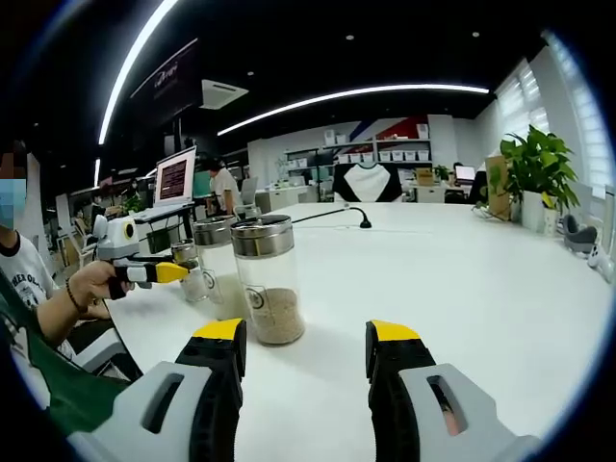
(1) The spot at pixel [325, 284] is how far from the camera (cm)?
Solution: 29.4cm.
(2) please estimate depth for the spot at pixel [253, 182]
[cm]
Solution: 249.5cm.
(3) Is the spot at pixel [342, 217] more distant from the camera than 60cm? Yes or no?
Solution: Yes.
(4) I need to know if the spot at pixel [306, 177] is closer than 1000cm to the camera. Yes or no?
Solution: Yes.
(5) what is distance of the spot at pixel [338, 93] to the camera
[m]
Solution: 3.146m.
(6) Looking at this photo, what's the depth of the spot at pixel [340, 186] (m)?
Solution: 1.354m.
